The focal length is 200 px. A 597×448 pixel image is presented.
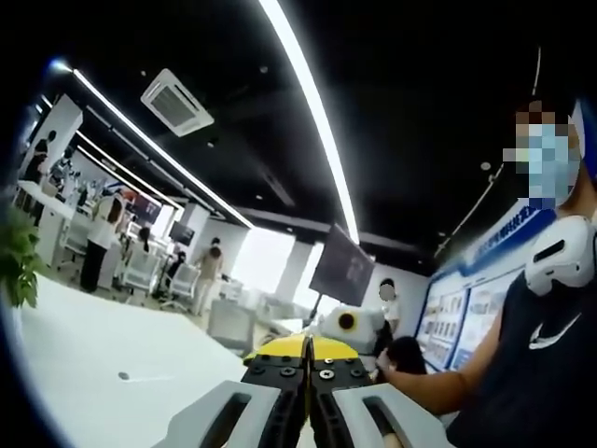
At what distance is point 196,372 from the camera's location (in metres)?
0.569

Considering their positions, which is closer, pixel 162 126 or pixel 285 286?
pixel 162 126

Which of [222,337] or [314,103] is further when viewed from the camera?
[222,337]

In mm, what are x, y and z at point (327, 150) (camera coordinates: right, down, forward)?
(185, -883, 1716)

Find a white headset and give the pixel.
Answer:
(560,252)

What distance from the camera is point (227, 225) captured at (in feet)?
21.008

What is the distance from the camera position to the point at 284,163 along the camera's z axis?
2.683m

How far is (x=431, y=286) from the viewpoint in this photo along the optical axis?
146.49 inches

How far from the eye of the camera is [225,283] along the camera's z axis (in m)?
4.211

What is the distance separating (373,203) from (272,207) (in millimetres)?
2520

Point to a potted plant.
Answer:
(18,266)

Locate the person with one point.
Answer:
(536,373)

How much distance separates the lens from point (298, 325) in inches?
102.12

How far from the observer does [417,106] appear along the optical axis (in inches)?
46.07

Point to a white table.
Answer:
[103, 359]

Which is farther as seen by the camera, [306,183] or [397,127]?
[306,183]

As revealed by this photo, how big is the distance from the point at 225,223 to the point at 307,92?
239.62 inches

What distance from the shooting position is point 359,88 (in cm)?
122.8

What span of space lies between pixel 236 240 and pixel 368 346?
6.312 meters

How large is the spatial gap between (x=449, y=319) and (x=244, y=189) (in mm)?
4376

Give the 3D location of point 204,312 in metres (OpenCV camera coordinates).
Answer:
(-2.081, 1.365, 3.414)
